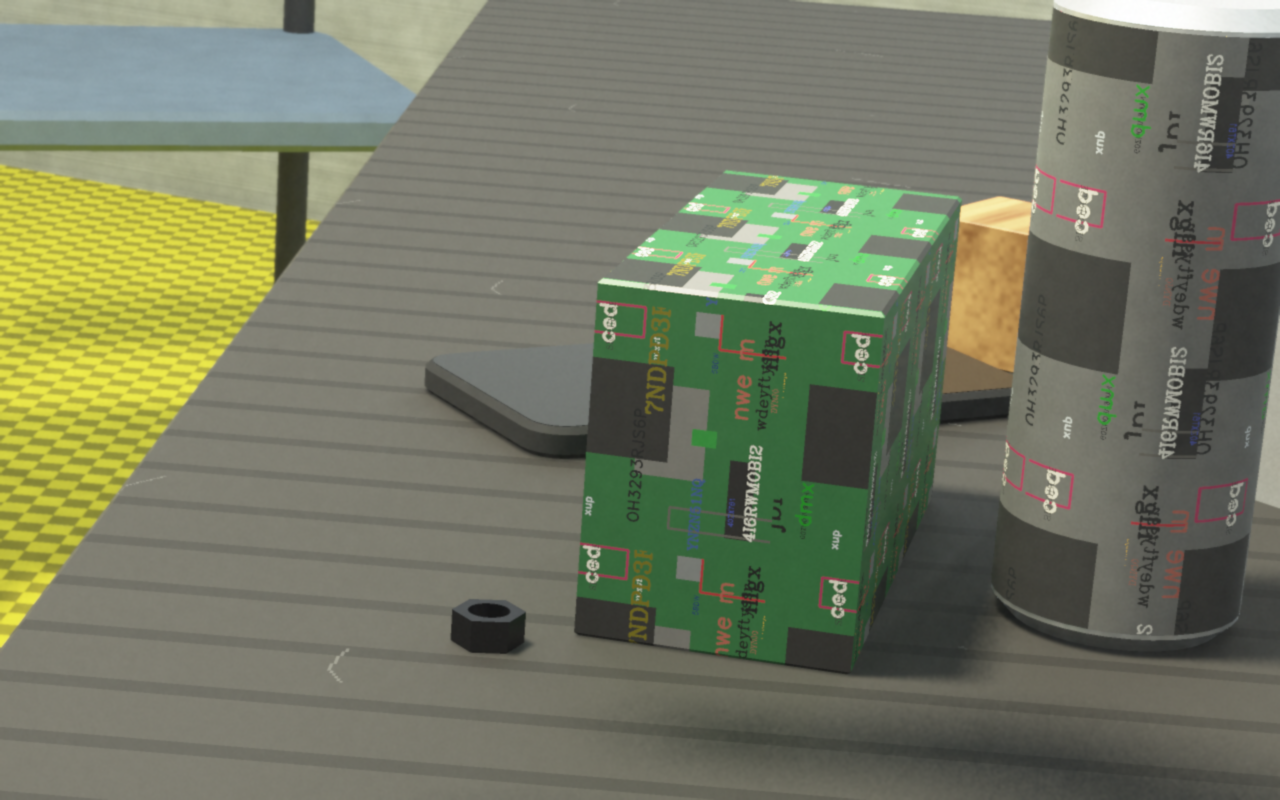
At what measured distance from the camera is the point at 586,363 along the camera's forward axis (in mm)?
762

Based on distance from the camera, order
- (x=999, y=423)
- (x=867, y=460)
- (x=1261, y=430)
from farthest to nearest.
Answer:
1. (x=999, y=423)
2. (x=1261, y=430)
3. (x=867, y=460)

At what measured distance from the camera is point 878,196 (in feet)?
2.19

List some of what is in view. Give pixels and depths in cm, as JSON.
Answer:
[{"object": "nut", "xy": [488, 626], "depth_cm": 57.2}]

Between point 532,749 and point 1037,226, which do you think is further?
point 1037,226

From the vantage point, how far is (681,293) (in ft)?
1.85

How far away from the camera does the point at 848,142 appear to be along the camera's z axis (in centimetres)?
115.3

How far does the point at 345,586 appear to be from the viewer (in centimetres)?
60.6

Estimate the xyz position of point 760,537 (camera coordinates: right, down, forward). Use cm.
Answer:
(2.4, 2.7, 57.3)

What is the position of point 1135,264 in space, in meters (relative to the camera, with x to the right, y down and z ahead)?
(0.099, -0.027, 0.577)

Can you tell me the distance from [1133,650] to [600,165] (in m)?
0.50

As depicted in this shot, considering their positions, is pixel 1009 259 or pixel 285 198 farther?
pixel 285 198

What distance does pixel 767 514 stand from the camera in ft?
1.87

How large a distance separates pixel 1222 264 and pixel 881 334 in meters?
0.07

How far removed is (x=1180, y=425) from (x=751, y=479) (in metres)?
0.09

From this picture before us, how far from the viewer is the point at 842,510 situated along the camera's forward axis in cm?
56.8

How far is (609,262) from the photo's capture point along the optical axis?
36.08 inches

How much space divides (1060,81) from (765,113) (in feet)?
2.05
